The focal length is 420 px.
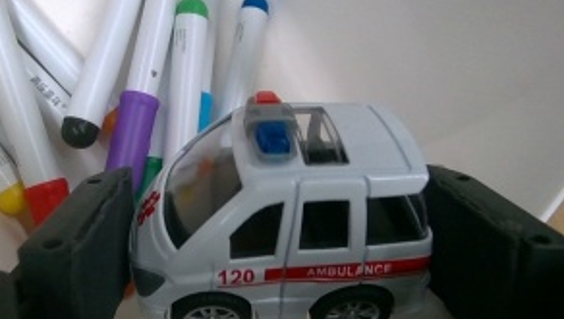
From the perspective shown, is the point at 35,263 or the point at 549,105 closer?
the point at 35,263

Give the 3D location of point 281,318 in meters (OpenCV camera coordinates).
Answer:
(0.000, 0.033, 0.086)

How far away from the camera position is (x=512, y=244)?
0.235 feet

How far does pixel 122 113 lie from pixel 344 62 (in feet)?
0.37

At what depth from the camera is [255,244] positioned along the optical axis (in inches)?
3.14

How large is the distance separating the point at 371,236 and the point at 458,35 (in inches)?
4.36

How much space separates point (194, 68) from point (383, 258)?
13.4 cm

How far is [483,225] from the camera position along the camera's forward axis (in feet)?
0.25

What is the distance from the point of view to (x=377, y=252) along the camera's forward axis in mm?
84

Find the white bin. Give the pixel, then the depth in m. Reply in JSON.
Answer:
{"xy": [454, 37], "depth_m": 0.166}

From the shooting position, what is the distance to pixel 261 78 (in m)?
0.23

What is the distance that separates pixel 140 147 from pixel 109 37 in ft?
0.17

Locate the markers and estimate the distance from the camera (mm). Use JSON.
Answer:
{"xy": [118, 55], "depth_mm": 180}

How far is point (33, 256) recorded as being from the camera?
2.38 inches

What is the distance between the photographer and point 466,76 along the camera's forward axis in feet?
0.55

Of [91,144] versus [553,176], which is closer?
[553,176]

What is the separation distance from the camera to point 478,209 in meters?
0.08

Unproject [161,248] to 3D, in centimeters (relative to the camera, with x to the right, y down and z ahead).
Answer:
(-2.4, 1.7, 8.0)

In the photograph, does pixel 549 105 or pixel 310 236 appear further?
pixel 549 105

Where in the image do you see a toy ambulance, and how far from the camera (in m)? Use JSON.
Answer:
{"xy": [282, 221], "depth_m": 0.079}
